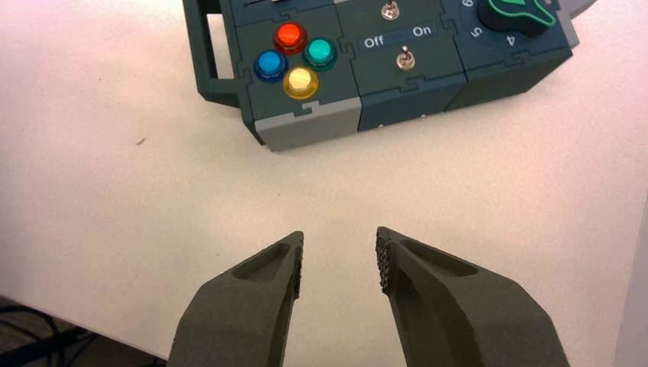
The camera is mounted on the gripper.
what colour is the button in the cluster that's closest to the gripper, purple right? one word Yellow
The box at pixel [306, 118] — depth? Measure in millimeters. Answer in JSON. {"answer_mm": 296}
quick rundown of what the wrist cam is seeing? A dark modular control box with coloured buttons, switches and a rotary knob sits on a pale tabletop at the top of the view. Two dark gripper fingers reach in from the bottom with nothing between them. Some black cables are visible past the table edge at bottom left.
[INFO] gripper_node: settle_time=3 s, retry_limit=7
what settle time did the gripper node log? The gripper node logged a settle time of 3 s.
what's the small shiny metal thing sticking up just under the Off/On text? It's a toggle switch.
